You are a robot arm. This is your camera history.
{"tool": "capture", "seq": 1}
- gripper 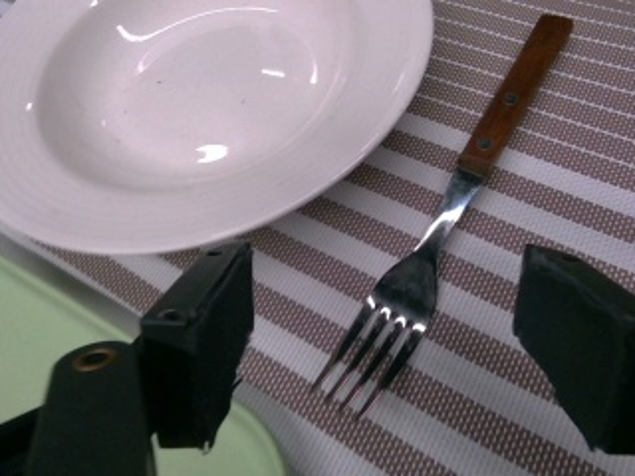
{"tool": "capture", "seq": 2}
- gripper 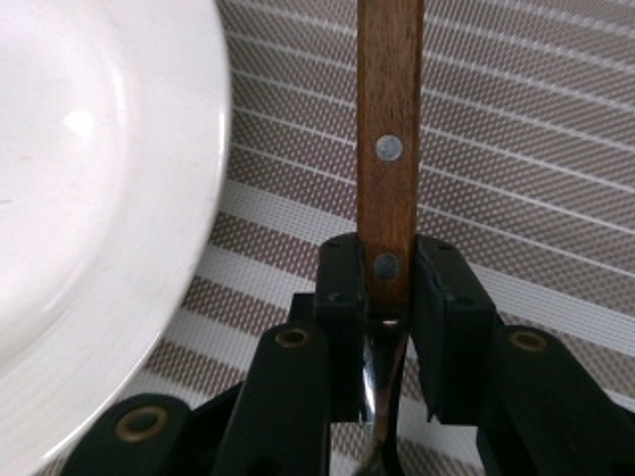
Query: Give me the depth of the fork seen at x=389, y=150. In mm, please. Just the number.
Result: 84
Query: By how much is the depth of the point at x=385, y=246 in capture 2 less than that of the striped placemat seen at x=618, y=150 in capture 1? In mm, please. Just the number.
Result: 80
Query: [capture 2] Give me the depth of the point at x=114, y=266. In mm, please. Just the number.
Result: 129
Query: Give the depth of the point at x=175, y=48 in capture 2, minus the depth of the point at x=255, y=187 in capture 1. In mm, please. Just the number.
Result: -29
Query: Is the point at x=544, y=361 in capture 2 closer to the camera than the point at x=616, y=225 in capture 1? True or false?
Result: true
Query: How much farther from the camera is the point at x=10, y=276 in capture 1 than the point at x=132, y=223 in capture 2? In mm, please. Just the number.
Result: 61
